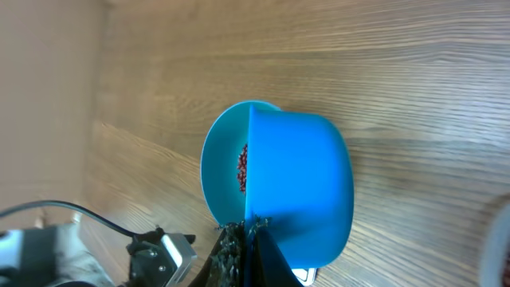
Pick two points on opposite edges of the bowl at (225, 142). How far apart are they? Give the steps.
Actual size ≈ 15.6 cm
Edge pixels: (212, 214), (249, 101)
Size in the image = √((249 - 212)² + (214 - 101)²) = 119 px
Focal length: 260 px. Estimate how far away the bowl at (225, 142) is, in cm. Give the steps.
Distance = focal length · actual size / size in the image = 260 · 15.6 / 119 = 34.1 cm
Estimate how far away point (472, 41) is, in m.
0.26
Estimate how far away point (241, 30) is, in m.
0.47
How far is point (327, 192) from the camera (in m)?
0.10
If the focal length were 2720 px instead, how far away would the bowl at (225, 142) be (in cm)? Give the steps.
Distance = focal length · actual size / size in the image = 2720 · 15.6 / 119 = 356.6 cm
